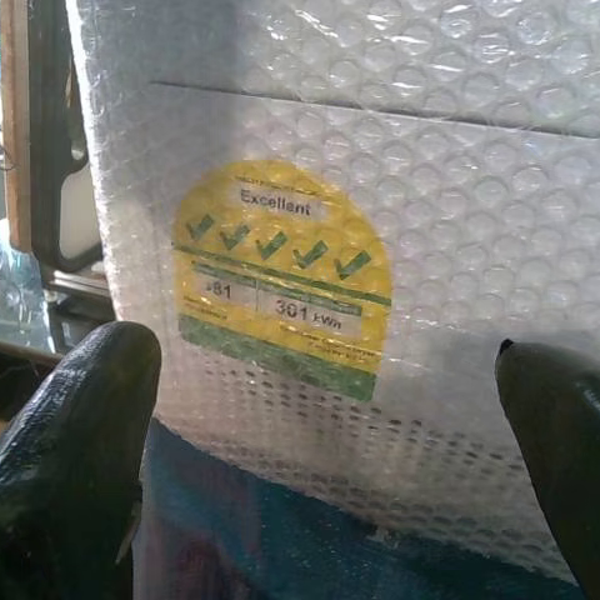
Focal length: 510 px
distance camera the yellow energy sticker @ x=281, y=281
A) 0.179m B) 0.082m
A
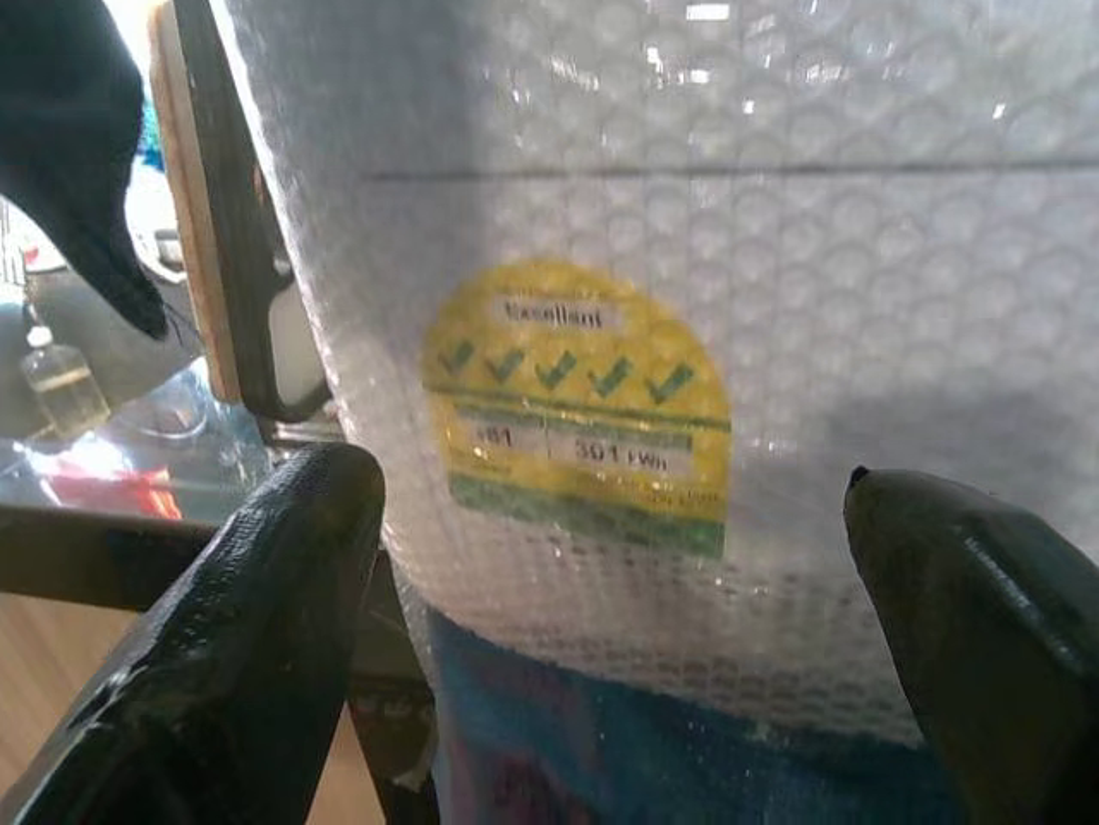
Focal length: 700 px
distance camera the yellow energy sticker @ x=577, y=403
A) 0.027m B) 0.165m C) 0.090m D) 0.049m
B
